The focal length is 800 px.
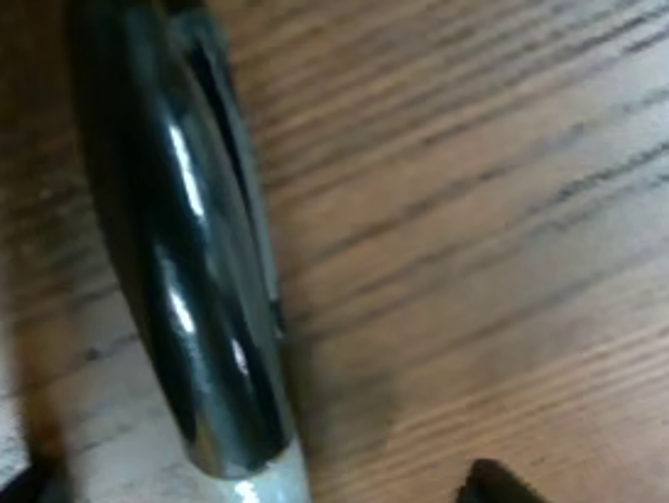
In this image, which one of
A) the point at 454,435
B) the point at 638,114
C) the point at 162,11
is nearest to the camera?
the point at 162,11

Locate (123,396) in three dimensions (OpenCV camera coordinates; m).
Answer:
(-0.024, 0.016, 0.088)

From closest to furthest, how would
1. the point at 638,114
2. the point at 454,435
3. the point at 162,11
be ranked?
the point at 162,11, the point at 638,114, the point at 454,435

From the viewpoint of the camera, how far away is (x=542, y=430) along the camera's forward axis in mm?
107

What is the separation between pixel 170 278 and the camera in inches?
2.59

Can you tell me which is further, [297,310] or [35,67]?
[297,310]

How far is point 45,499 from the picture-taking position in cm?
8.2

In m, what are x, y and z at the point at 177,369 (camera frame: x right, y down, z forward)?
(-0.014, 0.011, 0.072)

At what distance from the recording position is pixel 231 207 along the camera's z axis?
6.6 cm

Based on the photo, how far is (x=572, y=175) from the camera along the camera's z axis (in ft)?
0.27

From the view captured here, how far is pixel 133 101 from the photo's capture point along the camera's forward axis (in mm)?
59

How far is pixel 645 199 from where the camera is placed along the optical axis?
87 mm

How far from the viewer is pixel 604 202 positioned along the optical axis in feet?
0.28

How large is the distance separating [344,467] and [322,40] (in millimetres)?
57

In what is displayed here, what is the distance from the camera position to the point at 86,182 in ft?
0.23

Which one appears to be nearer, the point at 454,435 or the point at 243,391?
the point at 243,391

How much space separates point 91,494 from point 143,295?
4.0cm

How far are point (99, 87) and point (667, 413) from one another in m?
0.09

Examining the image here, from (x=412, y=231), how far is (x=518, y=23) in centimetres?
2.3

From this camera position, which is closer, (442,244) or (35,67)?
(35,67)

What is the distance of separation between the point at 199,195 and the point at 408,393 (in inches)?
1.77

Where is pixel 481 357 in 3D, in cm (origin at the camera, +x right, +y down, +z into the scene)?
(1.7, 1.2, 9.6)

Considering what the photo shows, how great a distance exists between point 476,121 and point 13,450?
6.2 cm
